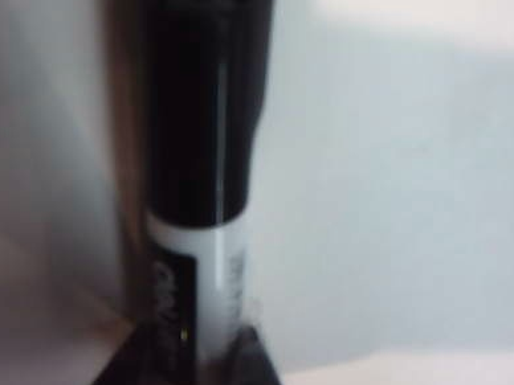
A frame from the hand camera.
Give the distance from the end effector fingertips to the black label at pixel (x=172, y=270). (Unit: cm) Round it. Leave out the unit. 2
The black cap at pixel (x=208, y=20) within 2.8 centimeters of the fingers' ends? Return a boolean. False
